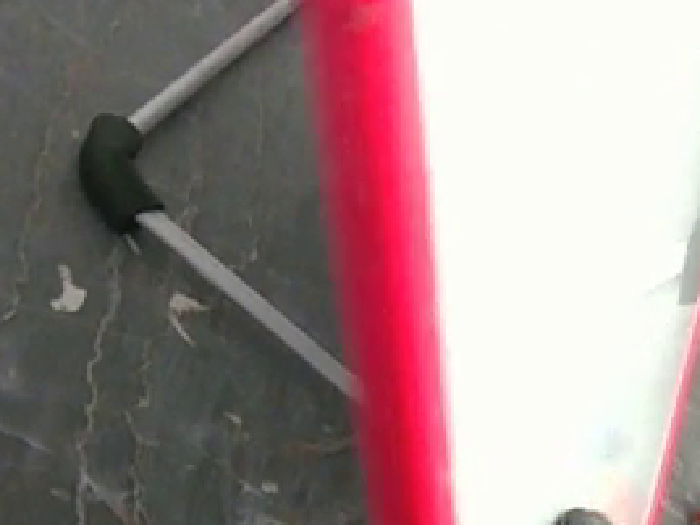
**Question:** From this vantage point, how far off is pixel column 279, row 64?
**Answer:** 12.3in, roughly.

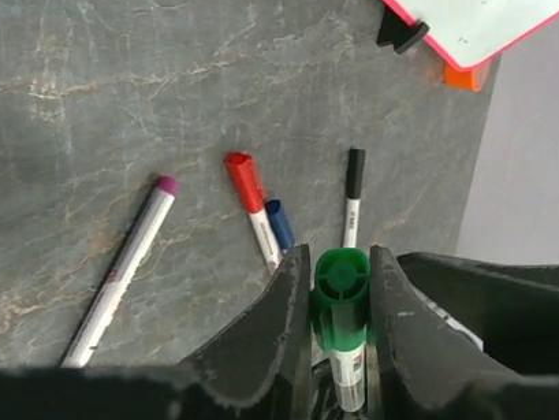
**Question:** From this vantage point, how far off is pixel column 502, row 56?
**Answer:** 30.8in, roughly.

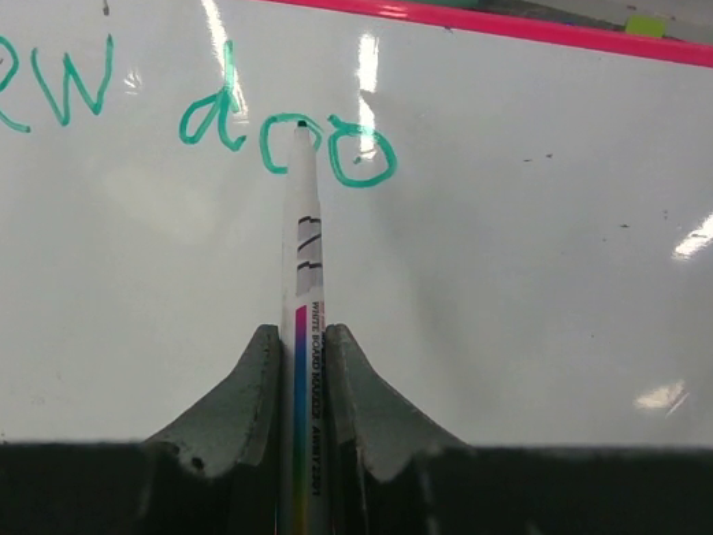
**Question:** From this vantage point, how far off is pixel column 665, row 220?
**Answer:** 7.8in, roughly.

